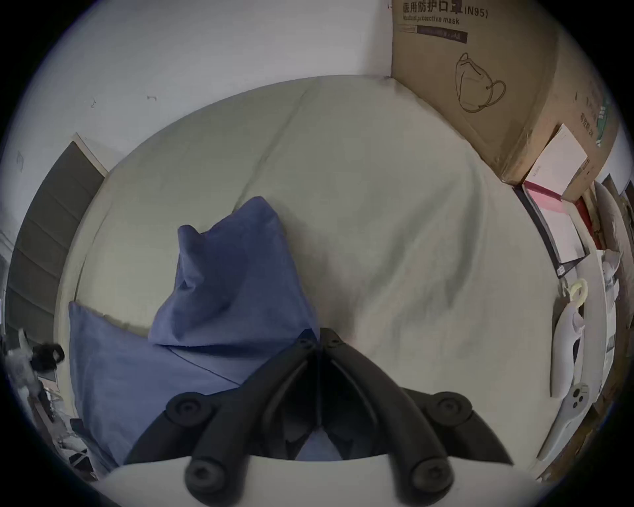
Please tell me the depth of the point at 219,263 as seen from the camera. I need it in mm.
168 millimeters.
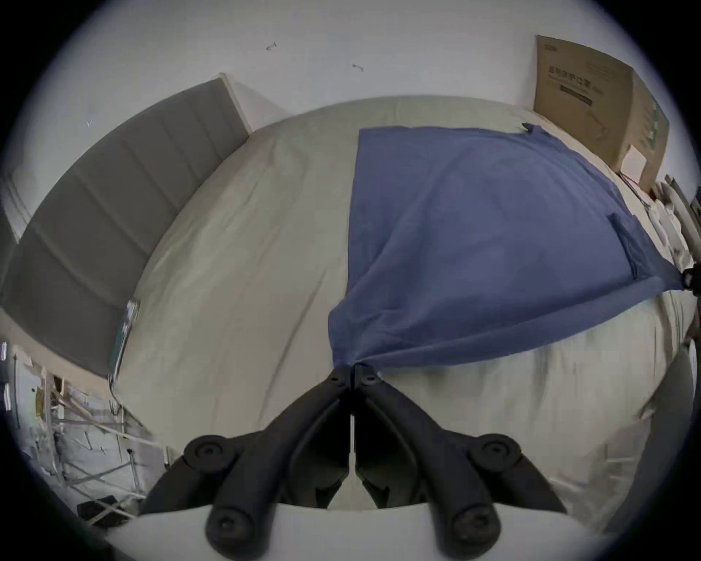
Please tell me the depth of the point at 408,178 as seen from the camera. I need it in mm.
265 millimeters.
